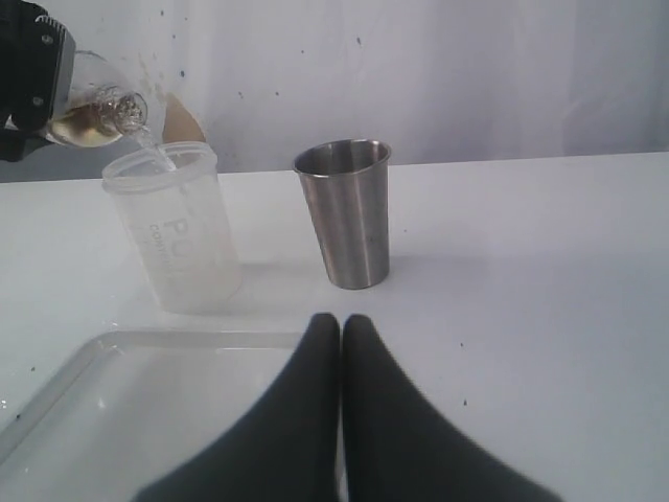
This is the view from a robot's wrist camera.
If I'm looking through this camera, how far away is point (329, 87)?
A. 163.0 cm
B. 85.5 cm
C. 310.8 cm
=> B
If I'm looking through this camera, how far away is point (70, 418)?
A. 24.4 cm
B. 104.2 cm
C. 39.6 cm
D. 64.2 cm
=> C
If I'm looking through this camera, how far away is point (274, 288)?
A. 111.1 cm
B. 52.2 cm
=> B
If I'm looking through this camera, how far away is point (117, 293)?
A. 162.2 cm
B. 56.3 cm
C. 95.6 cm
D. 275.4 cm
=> B
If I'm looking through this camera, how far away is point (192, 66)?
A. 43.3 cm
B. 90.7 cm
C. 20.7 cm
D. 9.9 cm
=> B
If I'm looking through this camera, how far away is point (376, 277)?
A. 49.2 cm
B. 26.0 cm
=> A
